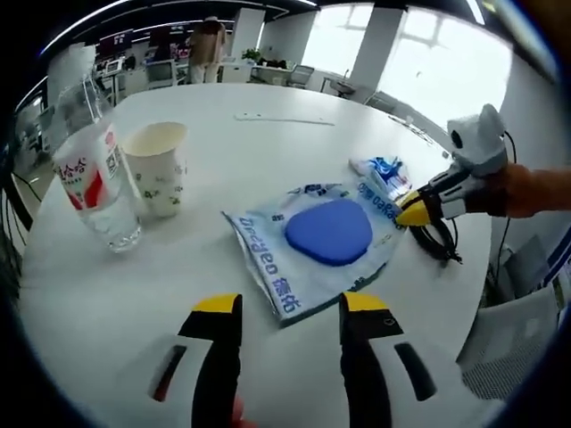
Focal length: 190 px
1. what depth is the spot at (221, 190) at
Estimated at 20.8 cm.
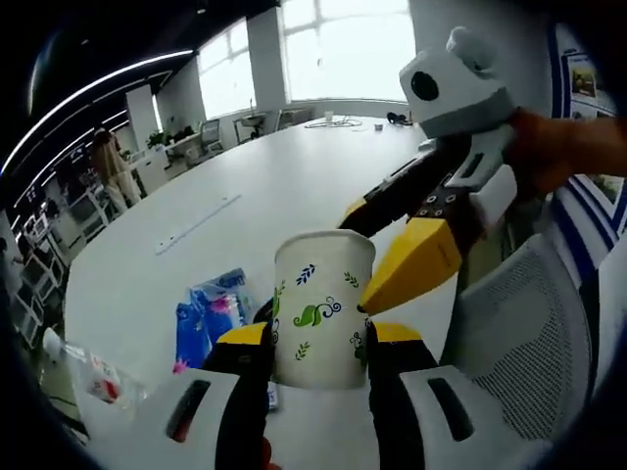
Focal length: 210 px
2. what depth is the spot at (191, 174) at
Estimated at 82.8 cm.
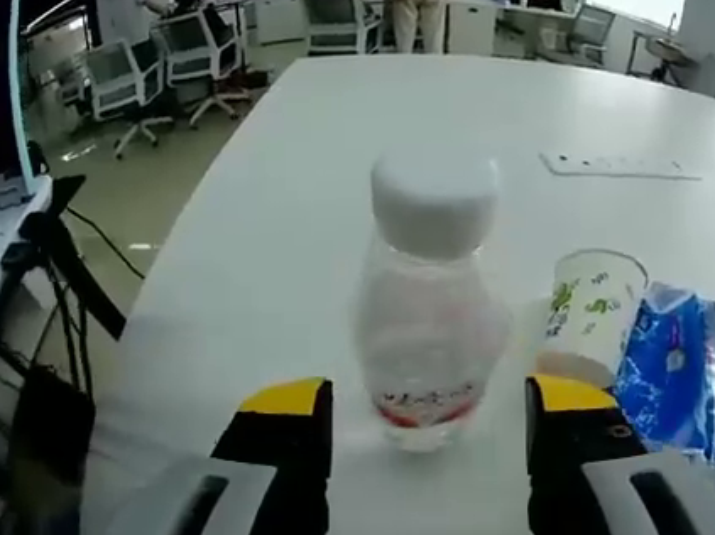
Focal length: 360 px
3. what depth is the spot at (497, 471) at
Estimated at 17.3 cm.
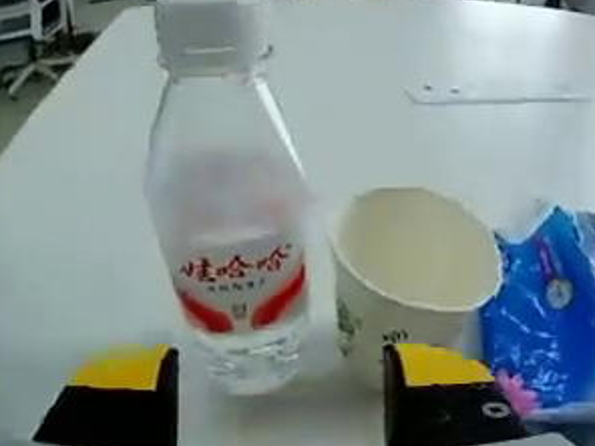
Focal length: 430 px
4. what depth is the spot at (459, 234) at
Estimated at 18.1 cm.
